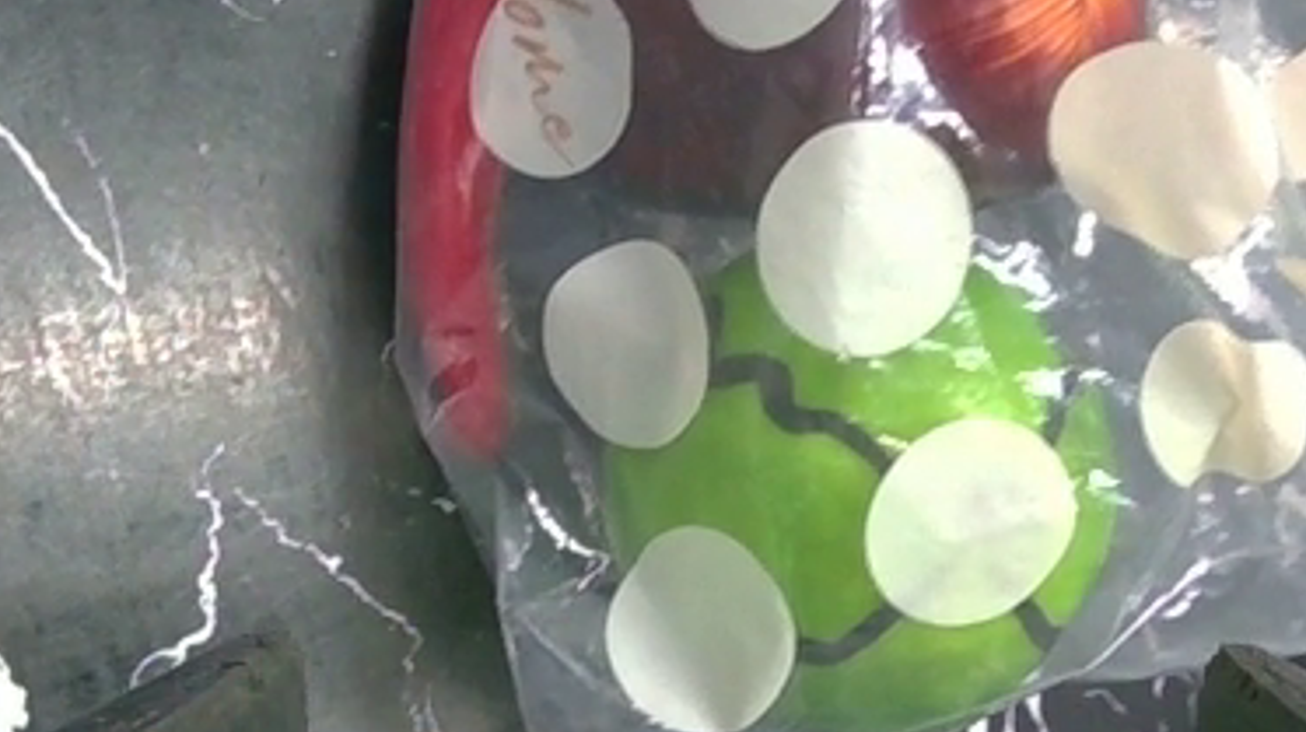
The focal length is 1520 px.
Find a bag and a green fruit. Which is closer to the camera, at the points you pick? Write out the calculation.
Bag: at (1192, 99), depth: about 18.0 cm
Green fruit: at (768, 467), depth: about 20.1 cm
Compare the depths: 18.0 < 20.1
Answer: bag
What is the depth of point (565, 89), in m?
0.209
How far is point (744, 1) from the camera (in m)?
0.192
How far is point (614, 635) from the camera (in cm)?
21.4
